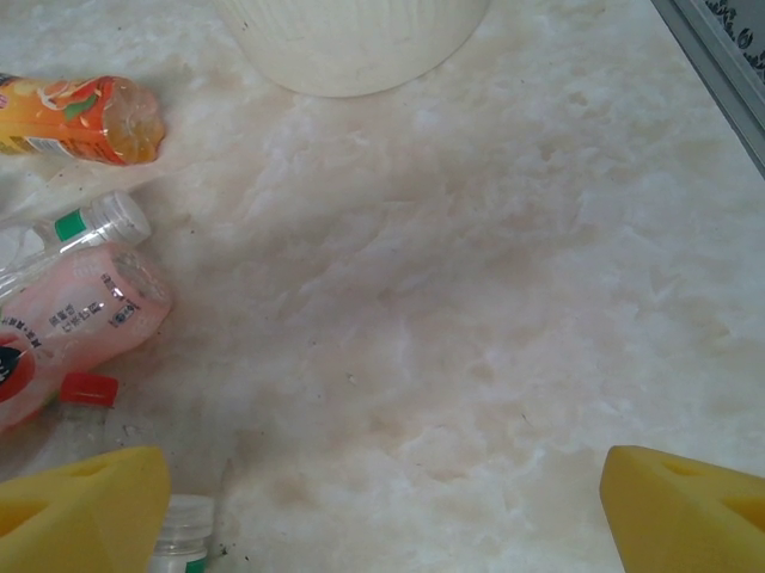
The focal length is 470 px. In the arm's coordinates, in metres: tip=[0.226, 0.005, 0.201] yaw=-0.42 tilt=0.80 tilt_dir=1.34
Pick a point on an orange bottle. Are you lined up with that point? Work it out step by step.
Orange bottle: pixel (72, 117)
Where the gripper would land if lowered vertically: (444, 458)
Error right in the image: about -0.247 m
Error up in the image: about 0.226 m
Image right, in the arm's axes = (cos(yaw), sin(yaw)) = (cos(-0.42), sin(-0.42)) = (0.913, -0.408)
Image up, in the arm's axes = (-sin(yaw), cos(yaw)) = (0.408, 0.913)
Move = error right * image right + error up * image up = -0.247 * (0.913, -0.408) + 0.226 * (0.408, 0.913) = (-0.133, 0.307) m
Goal = tip + move = (0.226, 0.005) + (-0.133, 0.307) = (0.093, 0.312) m
Length of the move = sqrt((-0.133)^2 + 0.307^2) = 0.335 m
Lined up (within 0.02 m)? 0.335 >= 0.02, so no
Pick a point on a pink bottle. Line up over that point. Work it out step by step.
Pink bottle: pixel (84, 309)
Where the gripper would land if lowered vertically: (444, 458)
Error right in the image: about -0.203 m
Error up in the image: about 0.082 m
Image right, in the arm's axes = (cos(yaw), sin(yaw)) = (cos(-0.42), sin(-0.42)) = (0.913, -0.408)
Image up, in the arm's axes = (-sin(yaw), cos(yaw)) = (0.408, 0.913)
Move = error right * image right + error up * image up = -0.203 * (0.913, -0.408) + 0.082 * (0.408, 0.913) = (-0.152, 0.158) m
Goal = tip + move = (0.226, 0.005) + (-0.152, 0.158) = (0.074, 0.163) m
Length of the move = sqrt((-0.152)^2 + 0.158^2) = 0.219 m
Already lined up (within 0.02 m)? 0.219 >= 0.02, so no
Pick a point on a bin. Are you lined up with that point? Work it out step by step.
Bin: pixel (346, 42)
Where the gripper would land if lowered vertically: (444, 458)
Error right in the image: about -0.048 m
Error up in the image: about 0.258 m
Image right, in the arm's axes = (cos(yaw), sin(yaw)) = (cos(-0.42), sin(-0.42)) = (0.913, -0.408)
Image up, in the arm's axes = (-sin(yaw), cos(yaw)) = (0.408, 0.913)
Move = error right * image right + error up * image up = -0.048 * (0.913, -0.408) + 0.258 * (0.408, 0.913) = (0.061, 0.255) m
Goal = tip + move = (0.226, 0.005) + (0.061, 0.255) = (0.287, 0.260) m
Length of the move = sqrt(0.061^2 + 0.255^2) = 0.262 m
Lined up (within 0.02 m)? 0.262 >= 0.02, so no
